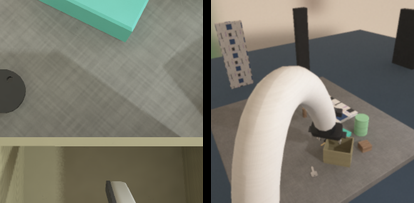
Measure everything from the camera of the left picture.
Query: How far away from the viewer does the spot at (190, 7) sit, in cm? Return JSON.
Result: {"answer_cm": 17.7}
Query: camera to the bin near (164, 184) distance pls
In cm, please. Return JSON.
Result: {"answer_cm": 15.4}
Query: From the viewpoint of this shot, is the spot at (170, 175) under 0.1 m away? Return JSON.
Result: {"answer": false}
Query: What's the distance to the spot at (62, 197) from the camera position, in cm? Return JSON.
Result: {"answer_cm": 14.4}
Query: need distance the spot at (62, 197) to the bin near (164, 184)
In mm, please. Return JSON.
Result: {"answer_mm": 58}
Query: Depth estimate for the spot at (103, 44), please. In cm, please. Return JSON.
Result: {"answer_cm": 16.4}
